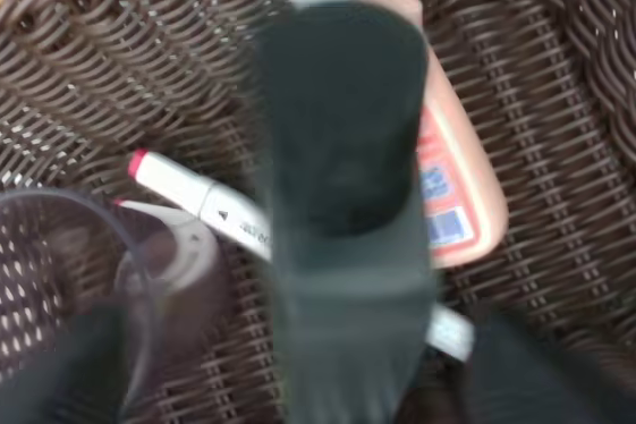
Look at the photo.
(1) to reach the pink bottle at 455,175 do the jaws go right?
A) No
B) Yes
Solution: B
(2) Tell me whether the jaws would still fall short of the marker at 200,198 once pushed 9cm along their axis.
A) Yes
B) No
Solution: A
(3) Relative to my gripper, is the marker at 200,198 on the left or the right?
A) left
B) right
Solution: A
